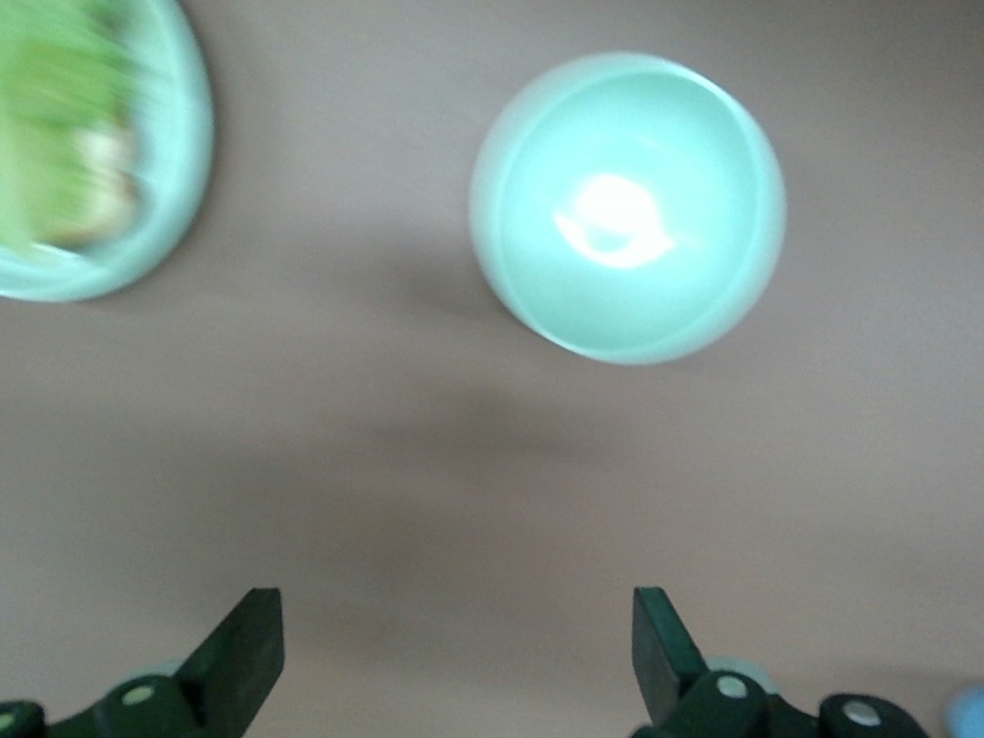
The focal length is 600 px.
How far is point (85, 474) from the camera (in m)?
0.37
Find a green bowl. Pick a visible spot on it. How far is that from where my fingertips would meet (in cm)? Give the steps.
Where the fingertips would meet: pixel (459, 601), depth ≈ 16.4 cm
Green bowl: pixel (631, 196), depth ≈ 31.2 cm
Ahead = object depth − fingertip depth = 31.2 − 16.4 = 14.8 cm
Right of the fingertips ≈ 8.1 cm
Down from the fingertips ≈ -15.6 cm
Total distance = √(ahead² + right² + down²) = √(14.8² + 8.1² + (-15.6)²) = 23.0 cm
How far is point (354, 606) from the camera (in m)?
0.40
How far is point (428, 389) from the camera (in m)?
0.35
